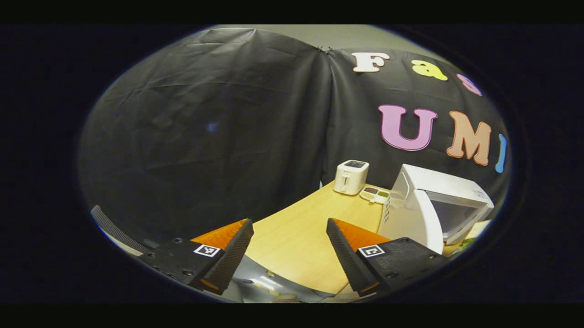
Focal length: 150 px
<question>The spot at x=321, y=249 or the spot at x=275, y=214, farther from camera?</question>
<answer>the spot at x=275, y=214</answer>
<question>The spot at x=189, y=241 or the spot at x=361, y=100, farther from camera?</question>
<answer>the spot at x=361, y=100</answer>
<question>The spot at x=400, y=133 and the spot at x=292, y=120: distance?</question>
<answer>56.6 cm</answer>
<question>Tell me the distance from the camera to the spot at x=261, y=183.</question>
<answer>69.1 cm</answer>
